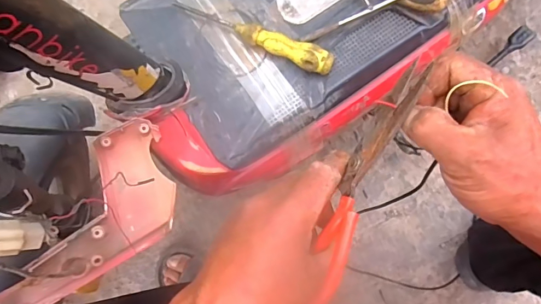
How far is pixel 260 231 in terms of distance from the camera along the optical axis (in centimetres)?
26.7

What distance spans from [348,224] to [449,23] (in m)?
0.37

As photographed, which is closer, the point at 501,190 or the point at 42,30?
the point at 501,190

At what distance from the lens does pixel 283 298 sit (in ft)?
0.87

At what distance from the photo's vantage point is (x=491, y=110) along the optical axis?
0.814 ft

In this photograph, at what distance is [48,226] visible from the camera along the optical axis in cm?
26.6

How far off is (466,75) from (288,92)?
0.25m

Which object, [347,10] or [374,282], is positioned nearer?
[347,10]

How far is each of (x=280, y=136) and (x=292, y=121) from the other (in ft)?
0.08

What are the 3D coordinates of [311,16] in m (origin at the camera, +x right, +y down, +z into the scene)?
(0.051, -0.167, 0.503)

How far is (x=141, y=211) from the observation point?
479 millimetres

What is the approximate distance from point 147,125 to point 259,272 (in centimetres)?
24.7

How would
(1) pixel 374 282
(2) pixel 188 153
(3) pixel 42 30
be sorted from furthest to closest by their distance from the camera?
(1) pixel 374 282 > (2) pixel 188 153 > (3) pixel 42 30

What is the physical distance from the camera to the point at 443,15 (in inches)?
19.83

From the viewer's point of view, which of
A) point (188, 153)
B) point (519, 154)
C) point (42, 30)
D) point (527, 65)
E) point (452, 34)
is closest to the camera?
point (519, 154)

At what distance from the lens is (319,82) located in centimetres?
48.7

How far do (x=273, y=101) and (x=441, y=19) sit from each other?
0.24 meters

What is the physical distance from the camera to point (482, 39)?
2.906ft

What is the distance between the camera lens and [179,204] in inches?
32.71

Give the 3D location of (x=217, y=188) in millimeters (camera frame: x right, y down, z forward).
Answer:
(-66, 46, 510)

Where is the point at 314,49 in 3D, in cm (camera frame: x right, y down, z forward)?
(5.1, -11.7, 46.6)

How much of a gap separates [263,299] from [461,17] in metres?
0.44
